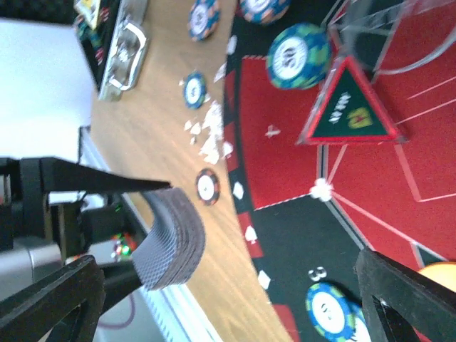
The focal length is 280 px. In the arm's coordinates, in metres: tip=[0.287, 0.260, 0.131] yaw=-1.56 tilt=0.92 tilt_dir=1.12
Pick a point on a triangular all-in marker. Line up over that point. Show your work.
Triangular all-in marker: pixel (350, 115)
Going straight down, the gripper lands at: (376, 212)
Error right in the image ~ -0.014 m
Error up in the image ~ 0.059 m
Image right, in the arm's axes = (cos(yaw), sin(yaw)) = (cos(-1.56), sin(-1.56)) = (0.011, -1.000)
Image up, in the arm's axes = (-sin(yaw), cos(yaw)) = (1.000, 0.011)
Move = error right * image right + error up * image up = -0.014 * (0.011, -1.000) + 0.059 * (1.000, 0.011) = (0.059, 0.015) m
Goal = tip + move = (0.287, 0.260) + (0.059, 0.015) = (0.346, 0.275) m
Distance to move = sqrt(0.059**2 + 0.015**2) = 0.061 m
Lined up already (within 0.02 m)? 0.061 >= 0.02, so no
